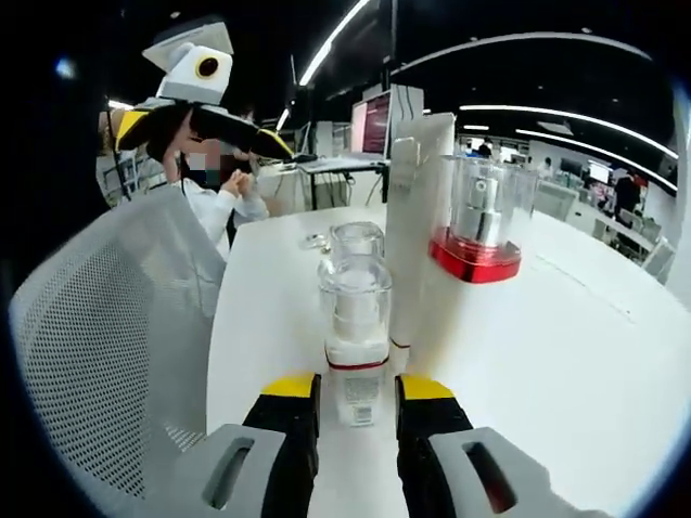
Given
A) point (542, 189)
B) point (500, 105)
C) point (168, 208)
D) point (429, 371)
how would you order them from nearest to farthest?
1. point (429, 371)
2. point (168, 208)
3. point (542, 189)
4. point (500, 105)

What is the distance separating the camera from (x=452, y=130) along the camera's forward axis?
0.09 m

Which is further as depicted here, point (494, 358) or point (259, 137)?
point (259, 137)

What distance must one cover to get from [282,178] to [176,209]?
1613mm

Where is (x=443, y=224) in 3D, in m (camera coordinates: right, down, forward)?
(0.048, -0.017, 0.105)

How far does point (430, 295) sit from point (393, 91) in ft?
2.36

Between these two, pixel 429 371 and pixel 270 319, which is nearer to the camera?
pixel 429 371

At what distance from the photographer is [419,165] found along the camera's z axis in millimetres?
108

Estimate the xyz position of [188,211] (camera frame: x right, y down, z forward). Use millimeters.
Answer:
(-271, -83, 319)

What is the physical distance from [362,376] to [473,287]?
6.2 centimetres

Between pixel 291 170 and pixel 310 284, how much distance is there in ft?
5.70

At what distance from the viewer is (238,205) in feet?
2.95

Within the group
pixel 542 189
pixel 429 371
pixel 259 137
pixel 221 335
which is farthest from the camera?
pixel 542 189

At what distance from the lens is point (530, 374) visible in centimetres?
14.1

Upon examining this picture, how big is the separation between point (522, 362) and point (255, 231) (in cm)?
55.8

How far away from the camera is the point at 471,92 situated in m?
3.25

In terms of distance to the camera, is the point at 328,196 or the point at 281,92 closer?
the point at 328,196

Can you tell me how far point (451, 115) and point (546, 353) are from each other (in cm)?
24.6

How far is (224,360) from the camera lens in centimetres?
18.5

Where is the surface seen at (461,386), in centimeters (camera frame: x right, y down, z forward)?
(9.5, 10.6, 15.1)

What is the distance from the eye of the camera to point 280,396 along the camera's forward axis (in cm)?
7.8

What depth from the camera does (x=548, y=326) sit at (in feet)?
0.62

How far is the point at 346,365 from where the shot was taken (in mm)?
91
